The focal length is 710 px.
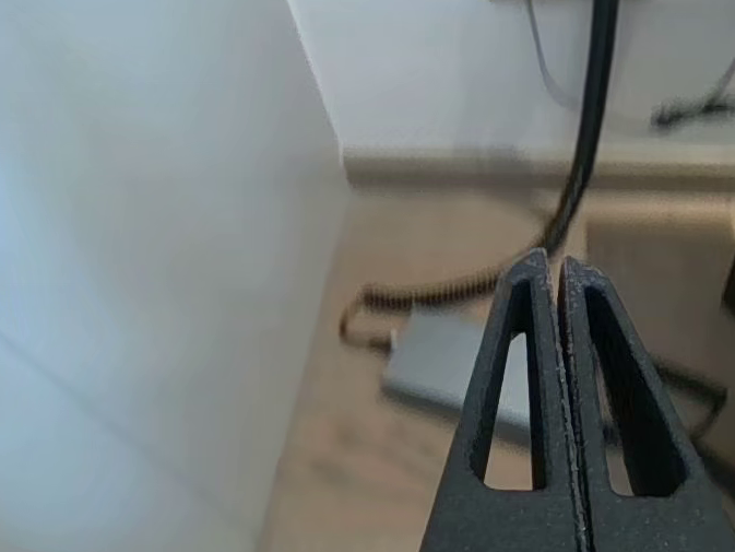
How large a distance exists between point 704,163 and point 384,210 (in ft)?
1.473

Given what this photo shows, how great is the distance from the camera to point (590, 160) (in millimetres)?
840

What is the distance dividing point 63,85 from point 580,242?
64.8cm

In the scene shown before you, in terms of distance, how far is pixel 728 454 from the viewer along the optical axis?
711 millimetres

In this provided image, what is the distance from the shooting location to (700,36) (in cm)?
73.4

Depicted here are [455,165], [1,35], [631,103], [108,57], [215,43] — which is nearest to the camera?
[1,35]

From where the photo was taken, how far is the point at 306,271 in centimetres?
91.1

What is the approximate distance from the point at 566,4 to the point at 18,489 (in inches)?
25.79

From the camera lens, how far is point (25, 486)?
493 mm

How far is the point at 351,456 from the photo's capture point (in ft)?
2.727

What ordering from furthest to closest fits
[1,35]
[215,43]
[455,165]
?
[455,165] > [215,43] > [1,35]

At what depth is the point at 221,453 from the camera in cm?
72.9

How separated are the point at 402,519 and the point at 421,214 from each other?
1.415 ft

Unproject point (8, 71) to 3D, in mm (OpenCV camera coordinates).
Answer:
(-211, -123, 472)

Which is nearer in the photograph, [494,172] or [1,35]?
[1,35]

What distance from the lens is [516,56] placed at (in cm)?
81.4

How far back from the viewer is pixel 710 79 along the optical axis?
773 mm

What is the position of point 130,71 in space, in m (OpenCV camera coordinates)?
(-0.174, -0.155, 0.579)

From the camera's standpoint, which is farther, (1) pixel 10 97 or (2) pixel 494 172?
(2) pixel 494 172

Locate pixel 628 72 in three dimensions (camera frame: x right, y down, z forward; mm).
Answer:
(307, -240, 793)

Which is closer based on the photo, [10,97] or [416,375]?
[10,97]

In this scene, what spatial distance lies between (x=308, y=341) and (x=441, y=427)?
21.1 cm

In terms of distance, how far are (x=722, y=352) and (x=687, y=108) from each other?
0.301 metres
